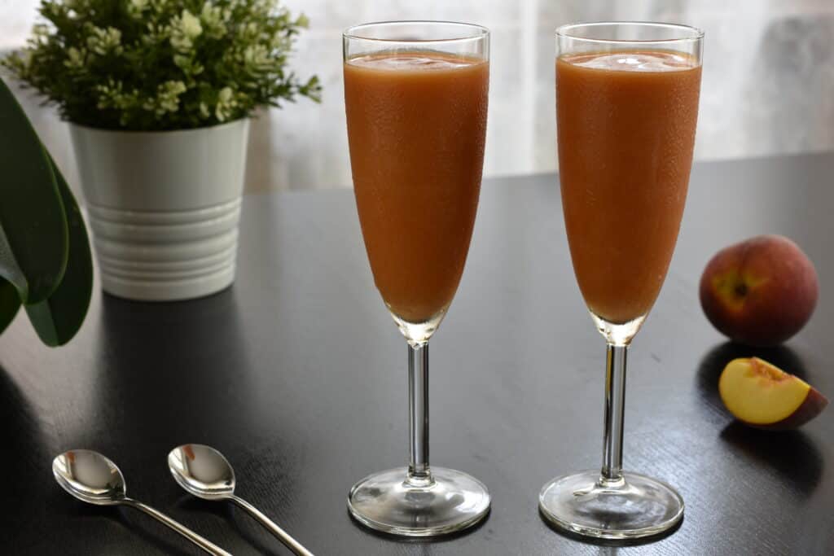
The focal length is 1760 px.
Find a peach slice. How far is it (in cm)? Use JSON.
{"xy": [767, 395], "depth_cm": 85.9}
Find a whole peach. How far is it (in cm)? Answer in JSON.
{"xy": [760, 290], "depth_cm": 95.4}
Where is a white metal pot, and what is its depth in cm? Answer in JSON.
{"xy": [164, 207], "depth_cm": 102.9}
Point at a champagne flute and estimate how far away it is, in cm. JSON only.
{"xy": [622, 231], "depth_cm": 77.0}
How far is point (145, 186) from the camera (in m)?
1.02
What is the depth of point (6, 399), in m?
0.91
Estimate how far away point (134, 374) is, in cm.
93.7
